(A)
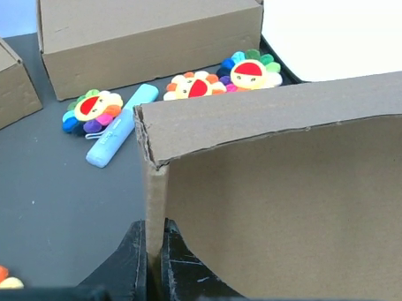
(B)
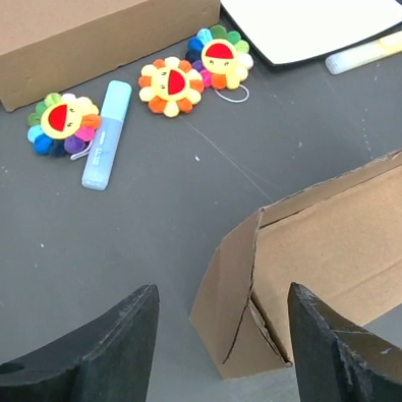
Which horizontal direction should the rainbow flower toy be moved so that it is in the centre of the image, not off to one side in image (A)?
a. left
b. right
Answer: b.
